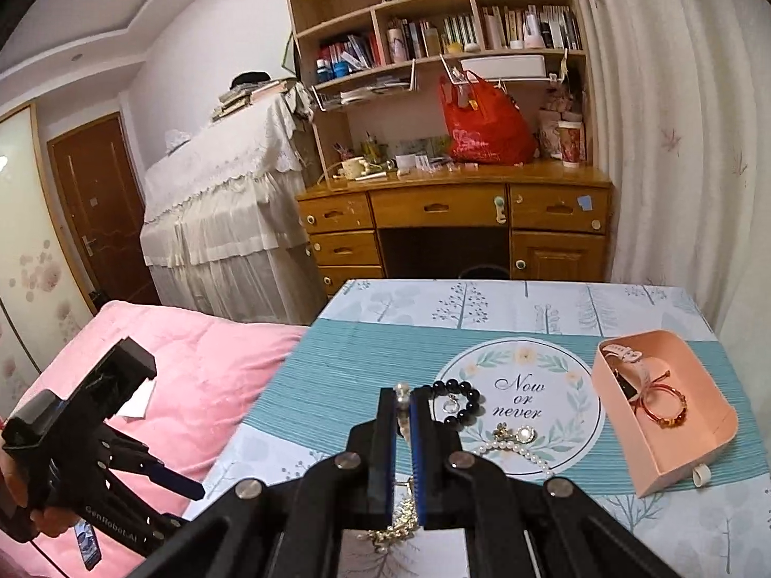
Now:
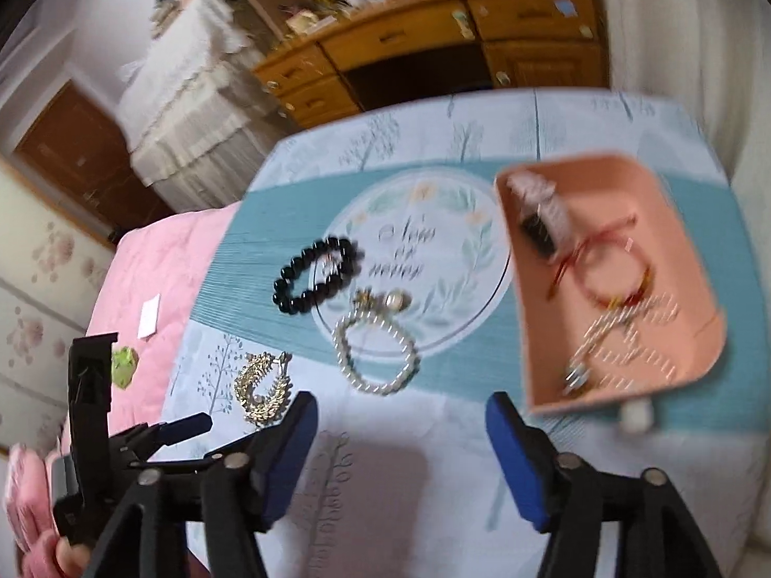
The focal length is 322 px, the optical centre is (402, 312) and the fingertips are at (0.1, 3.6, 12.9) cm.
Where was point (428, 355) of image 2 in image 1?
[560, 471]
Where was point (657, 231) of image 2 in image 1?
[683, 377]
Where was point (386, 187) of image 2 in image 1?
[490, 347]
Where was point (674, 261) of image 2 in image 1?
[697, 392]
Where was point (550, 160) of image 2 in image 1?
[623, 337]
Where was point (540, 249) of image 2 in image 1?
[625, 393]
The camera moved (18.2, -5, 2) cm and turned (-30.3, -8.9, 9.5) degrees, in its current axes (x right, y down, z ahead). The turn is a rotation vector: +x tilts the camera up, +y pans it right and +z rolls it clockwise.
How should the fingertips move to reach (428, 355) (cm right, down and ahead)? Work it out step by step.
Match in image 1: (560, 471)
Lens distortion: too large to triangulate
Depth ~ 23.7 cm
Right of the camera = (x - centre x) * depth / focal length = (428 - 402) * 23.7 / 322 = 1.9 cm
Down from the camera = (y - centre y) * depth / focal length = (355 - 312) * 23.7 / 322 = 3.2 cm
From the fingertips = (right, down, depth) - fingertips = (1.9, 3.2, 23.7) - (0.1, 3.6, 12.9) = (1.8, -0.4, 10.8) cm
Between the fingers? no
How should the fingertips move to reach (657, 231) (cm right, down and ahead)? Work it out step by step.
Match in image 1: (683, 377)
Lens distortion: too large to triangulate
Depth ~ 18.2 cm
Right of the camera ~ 19.4 cm
Down from the camera ~ -6.2 cm
From the fingertips = (right, down, depth) - fingertips = (19.4, -6.2, 18.2) - (0.1, 3.6, 12.9) = (19.3, -9.8, 5.3) cm
Between the fingers? no
